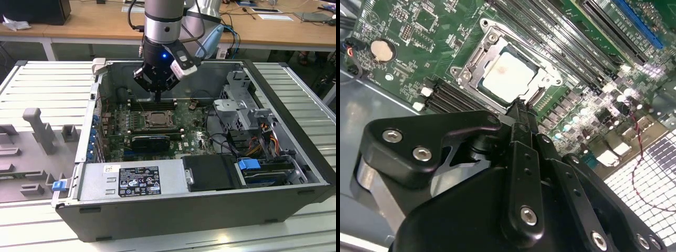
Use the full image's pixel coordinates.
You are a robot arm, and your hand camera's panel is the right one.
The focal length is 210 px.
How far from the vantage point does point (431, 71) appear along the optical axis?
21.4cm

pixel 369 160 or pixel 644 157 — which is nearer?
pixel 369 160

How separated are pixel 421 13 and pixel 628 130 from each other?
24.8 centimetres

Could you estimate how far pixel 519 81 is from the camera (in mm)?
213

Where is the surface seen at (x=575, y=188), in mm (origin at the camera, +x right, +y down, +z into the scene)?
(28, 26, 85)

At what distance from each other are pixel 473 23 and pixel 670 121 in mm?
223

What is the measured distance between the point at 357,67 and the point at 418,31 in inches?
3.00

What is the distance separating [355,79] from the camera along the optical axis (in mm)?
207

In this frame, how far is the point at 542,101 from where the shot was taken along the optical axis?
234 mm

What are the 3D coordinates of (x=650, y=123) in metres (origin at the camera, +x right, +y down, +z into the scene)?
(0.162, -0.001, 0.233)

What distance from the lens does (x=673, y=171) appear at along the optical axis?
0.196 metres

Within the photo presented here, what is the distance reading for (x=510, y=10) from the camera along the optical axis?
0.603ft

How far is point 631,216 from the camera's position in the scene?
0.289 feet

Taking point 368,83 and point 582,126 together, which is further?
point 582,126

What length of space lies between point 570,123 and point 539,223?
200 millimetres

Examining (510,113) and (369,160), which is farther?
(510,113)

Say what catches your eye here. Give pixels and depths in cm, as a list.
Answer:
- small pale silvery-beige square cpu (508, 79): 21.1 cm

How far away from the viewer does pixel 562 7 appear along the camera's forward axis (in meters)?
0.173
